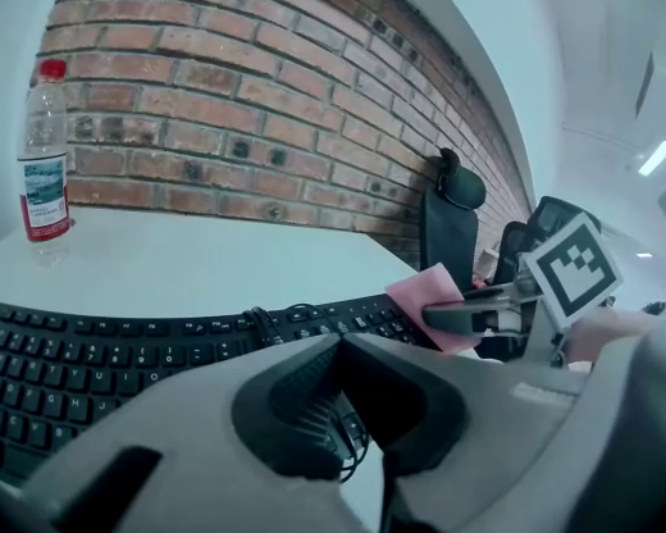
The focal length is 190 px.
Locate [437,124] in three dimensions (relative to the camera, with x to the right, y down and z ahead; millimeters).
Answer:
(357, -471, 499)

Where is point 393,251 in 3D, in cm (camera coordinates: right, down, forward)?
(23.5, -5.4, 72.3)

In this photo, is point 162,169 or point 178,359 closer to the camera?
point 178,359

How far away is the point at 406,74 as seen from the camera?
360 mm

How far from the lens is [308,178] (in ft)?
1.37

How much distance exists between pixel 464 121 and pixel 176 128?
928mm

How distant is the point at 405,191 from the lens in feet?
1.93

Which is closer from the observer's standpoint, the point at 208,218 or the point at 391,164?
the point at 208,218

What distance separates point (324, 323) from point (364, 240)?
0.39 meters

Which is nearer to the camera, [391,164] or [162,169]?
[162,169]

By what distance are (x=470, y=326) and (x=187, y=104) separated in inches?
20.66

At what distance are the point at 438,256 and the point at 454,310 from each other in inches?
15.38

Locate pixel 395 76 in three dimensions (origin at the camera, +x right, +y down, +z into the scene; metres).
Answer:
(0.165, -0.497, 0.352)

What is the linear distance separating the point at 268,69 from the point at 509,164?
154.8 centimetres

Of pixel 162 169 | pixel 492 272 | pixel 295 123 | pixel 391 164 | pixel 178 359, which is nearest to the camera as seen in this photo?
pixel 178 359

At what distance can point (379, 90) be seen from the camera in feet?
1.19

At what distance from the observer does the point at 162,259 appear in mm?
208

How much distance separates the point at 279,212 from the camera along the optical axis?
0.43m

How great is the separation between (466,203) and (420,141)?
277mm

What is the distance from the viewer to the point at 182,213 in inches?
12.87

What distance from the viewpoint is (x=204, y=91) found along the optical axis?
0.22 m

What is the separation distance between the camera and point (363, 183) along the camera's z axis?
49.6 centimetres

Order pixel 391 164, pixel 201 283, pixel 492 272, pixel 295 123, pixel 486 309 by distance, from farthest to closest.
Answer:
pixel 492 272
pixel 391 164
pixel 295 123
pixel 201 283
pixel 486 309
